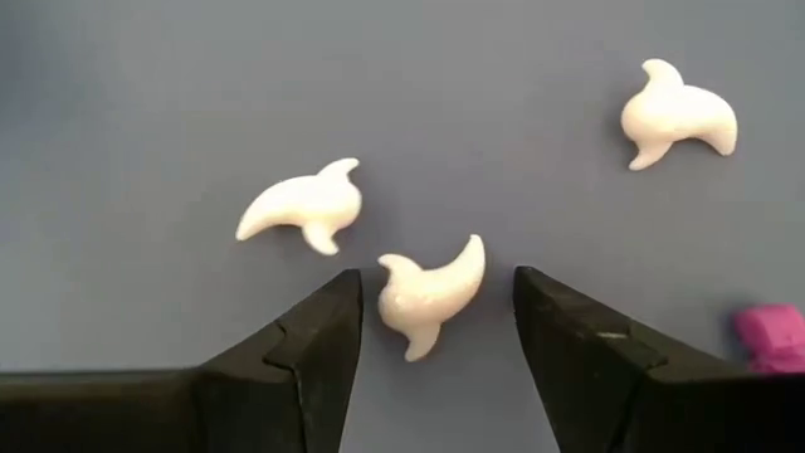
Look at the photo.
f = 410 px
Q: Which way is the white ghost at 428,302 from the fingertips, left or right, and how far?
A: 4 millimeters left.
